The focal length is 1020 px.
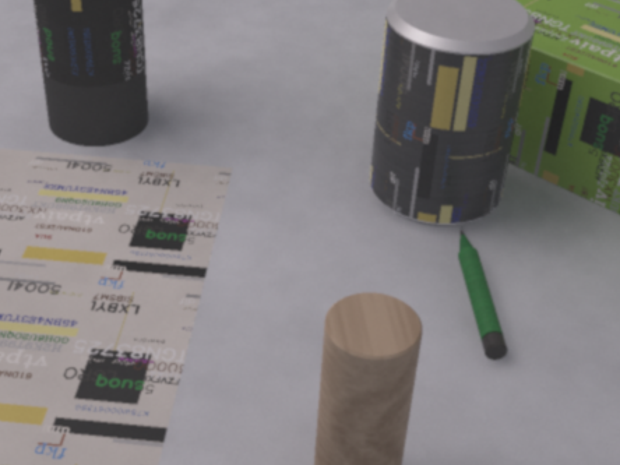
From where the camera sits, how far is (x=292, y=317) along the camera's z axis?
48.5 cm

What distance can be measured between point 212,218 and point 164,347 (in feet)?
0.327

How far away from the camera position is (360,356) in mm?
341

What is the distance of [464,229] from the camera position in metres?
0.546

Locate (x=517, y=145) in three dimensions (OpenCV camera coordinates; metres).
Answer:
(0.120, -0.050, 0.589)

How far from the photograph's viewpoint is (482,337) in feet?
1.544

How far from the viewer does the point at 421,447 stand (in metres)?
0.426

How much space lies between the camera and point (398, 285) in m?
0.507

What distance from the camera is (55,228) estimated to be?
530mm

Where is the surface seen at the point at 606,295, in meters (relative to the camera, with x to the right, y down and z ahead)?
(0.148, 0.031, 0.509)

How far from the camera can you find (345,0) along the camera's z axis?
2.514ft

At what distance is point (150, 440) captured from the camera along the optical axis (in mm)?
421

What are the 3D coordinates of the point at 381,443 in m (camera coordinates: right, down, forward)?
(0.026, 0.076, 0.368)
